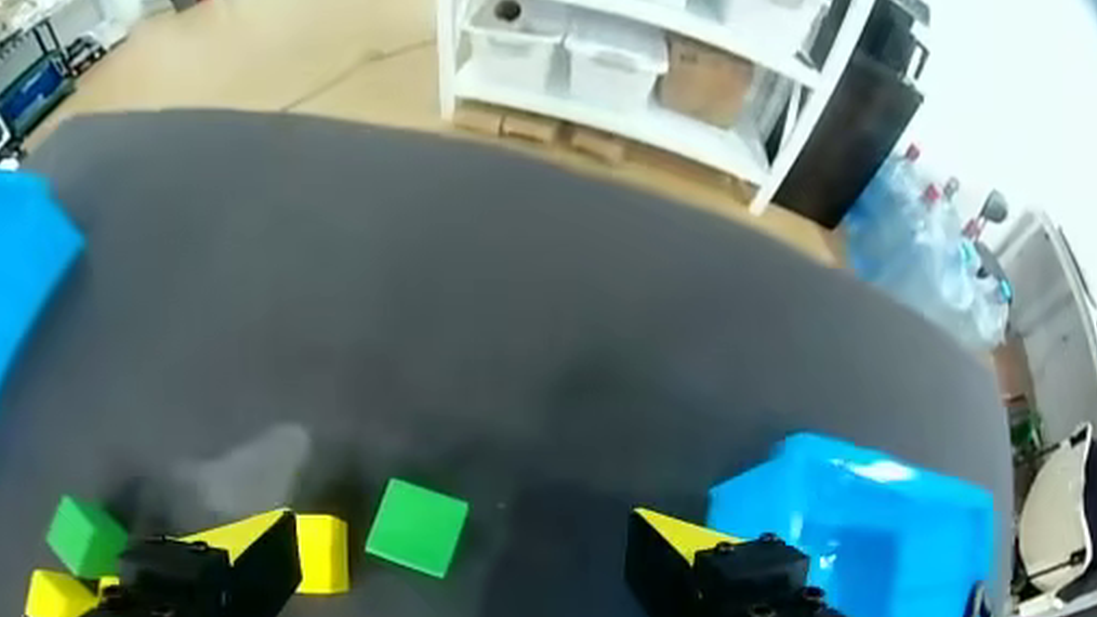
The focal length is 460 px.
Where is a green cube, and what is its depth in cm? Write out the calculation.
Position in the image: (418, 522)
Edges: (375, 515), (458, 542)
Span in pixels = sqrt((458 - 375)^2 + (542 - 515)^2) = 87 px
Actual span ≈ 3.1 cm
Distance = focal length * actual span / span in pixels = 460 * 3.1 / 87 = 16.4 cm
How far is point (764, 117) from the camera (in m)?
1.197
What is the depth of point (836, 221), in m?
1.219
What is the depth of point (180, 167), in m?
0.284
